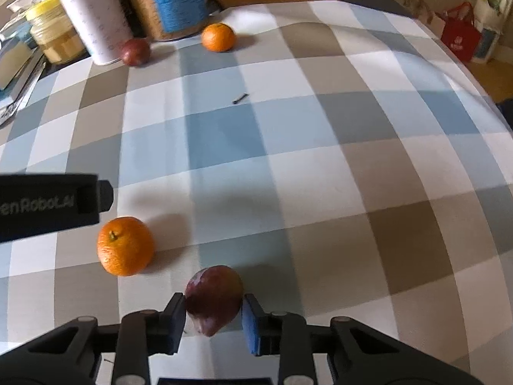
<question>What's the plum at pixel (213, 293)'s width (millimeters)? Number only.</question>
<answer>31</answer>
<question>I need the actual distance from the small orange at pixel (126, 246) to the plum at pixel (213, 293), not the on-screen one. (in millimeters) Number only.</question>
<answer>78</answer>
